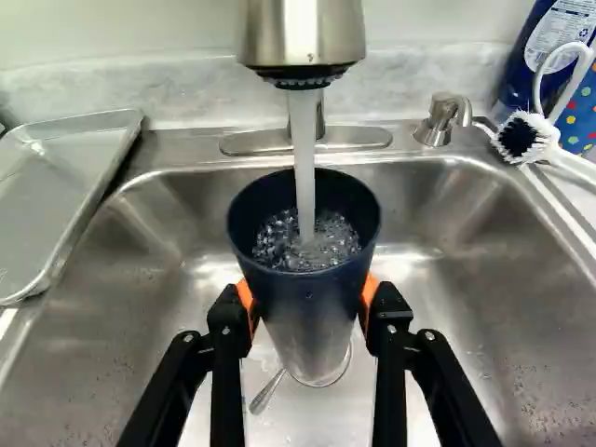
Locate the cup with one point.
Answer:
(305, 291)

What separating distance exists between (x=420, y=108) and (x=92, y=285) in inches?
21.06

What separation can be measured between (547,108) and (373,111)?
0.782 ft

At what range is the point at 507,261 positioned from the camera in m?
0.297

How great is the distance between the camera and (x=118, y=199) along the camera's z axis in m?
0.286

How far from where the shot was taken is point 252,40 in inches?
3.10

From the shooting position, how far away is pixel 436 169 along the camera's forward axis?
1.079 feet

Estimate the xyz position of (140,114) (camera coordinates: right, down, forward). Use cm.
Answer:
(-27.0, -19.2, 35.8)

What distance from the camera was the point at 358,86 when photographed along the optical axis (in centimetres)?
35.4

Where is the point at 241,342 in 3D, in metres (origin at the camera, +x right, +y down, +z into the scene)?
(-0.037, 0.063, 0.127)

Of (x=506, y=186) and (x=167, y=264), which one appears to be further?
(x=167, y=264)

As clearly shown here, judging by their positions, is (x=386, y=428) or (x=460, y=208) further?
(x=460, y=208)

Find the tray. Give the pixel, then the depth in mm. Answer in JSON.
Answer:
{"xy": [62, 186], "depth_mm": 291}

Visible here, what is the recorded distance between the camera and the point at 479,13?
31.0cm

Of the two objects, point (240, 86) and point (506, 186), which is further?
point (240, 86)

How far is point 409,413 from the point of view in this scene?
30.9cm

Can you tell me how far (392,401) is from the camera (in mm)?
89

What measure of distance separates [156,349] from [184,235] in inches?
7.09

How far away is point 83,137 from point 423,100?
0.577m
